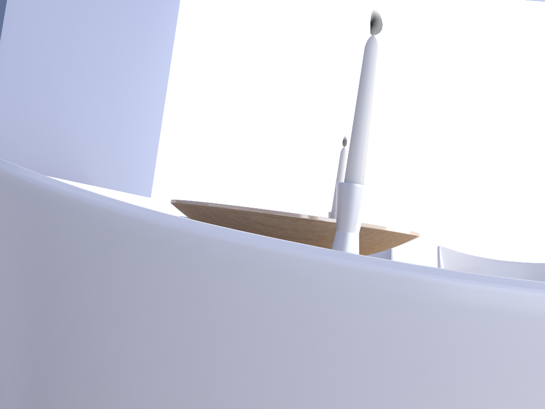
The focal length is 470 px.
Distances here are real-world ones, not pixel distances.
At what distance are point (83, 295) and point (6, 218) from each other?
6cm

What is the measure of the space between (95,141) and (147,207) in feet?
2.05

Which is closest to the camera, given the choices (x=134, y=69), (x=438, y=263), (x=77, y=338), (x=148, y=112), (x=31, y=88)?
(x=77, y=338)

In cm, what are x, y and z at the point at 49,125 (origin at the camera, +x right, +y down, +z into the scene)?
(-105, -37, 223)

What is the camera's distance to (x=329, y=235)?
2.46ft

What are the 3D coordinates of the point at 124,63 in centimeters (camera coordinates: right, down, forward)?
(-91, -87, 292)

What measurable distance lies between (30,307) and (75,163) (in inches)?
98.4

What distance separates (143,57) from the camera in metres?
3.17

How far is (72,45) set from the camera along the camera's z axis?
2.33 metres

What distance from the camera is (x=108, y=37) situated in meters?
2.68

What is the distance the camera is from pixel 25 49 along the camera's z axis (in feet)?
6.54

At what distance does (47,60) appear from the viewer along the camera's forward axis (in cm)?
215

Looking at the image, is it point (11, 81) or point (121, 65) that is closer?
point (11, 81)

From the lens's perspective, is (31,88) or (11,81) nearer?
(11,81)

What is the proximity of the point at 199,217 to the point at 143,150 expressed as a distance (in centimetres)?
271

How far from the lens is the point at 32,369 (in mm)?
209

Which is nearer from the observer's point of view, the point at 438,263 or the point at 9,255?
the point at 9,255

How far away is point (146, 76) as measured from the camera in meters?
3.27

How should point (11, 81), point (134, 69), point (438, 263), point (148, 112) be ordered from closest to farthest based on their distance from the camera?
point (438, 263) → point (11, 81) → point (134, 69) → point (148, 112)

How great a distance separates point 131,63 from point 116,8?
367mm

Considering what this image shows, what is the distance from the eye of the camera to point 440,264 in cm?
161

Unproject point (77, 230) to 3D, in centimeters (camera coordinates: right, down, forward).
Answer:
(-8, 1, 19)

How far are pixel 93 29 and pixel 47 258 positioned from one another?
8.66 feet
